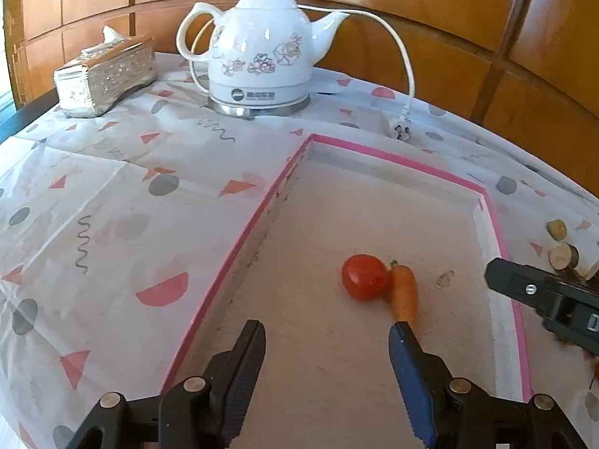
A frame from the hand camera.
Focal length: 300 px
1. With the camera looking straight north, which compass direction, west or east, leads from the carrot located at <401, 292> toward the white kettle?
west
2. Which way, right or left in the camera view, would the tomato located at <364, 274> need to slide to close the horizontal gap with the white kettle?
left
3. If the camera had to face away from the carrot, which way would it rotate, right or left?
left
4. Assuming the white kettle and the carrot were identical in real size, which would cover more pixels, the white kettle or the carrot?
the carrot
